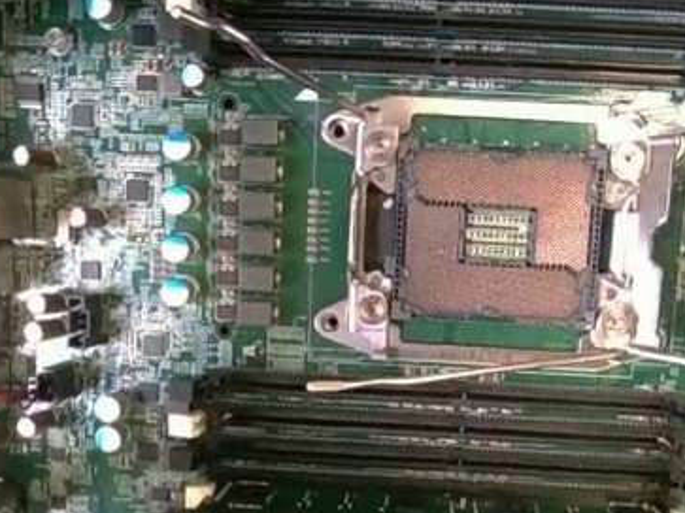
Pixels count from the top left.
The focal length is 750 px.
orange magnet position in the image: Not in frame.
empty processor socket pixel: (497, 240)
